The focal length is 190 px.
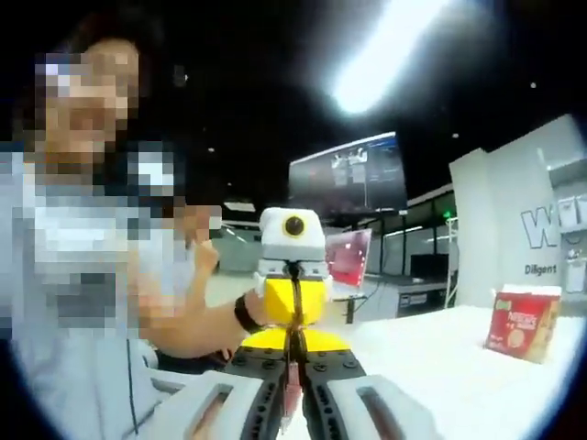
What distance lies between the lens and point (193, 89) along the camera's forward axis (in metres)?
1.504

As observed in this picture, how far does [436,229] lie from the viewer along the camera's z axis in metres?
3.153

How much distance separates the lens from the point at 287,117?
2072 millimetres

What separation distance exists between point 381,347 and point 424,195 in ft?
13.426

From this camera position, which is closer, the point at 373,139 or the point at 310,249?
the point at 310,249

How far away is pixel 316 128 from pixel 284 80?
0.848m

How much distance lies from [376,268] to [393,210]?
15.339 ft

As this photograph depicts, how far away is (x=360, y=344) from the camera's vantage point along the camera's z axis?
1.631 ft

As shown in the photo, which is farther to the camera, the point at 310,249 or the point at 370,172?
the point at 370,172

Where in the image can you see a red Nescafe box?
(521, 324)

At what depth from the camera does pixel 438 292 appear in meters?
1.991

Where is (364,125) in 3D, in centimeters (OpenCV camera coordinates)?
(86.9, -137.3, 201.0)

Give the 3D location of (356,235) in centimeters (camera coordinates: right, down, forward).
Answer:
(25.7, -0.3, 77.8)

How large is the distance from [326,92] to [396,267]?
4010 mm

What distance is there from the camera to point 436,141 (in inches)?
74.36

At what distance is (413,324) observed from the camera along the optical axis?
633mm

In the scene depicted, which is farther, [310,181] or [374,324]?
[310,181]

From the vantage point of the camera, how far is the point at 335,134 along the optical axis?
228.0 cm
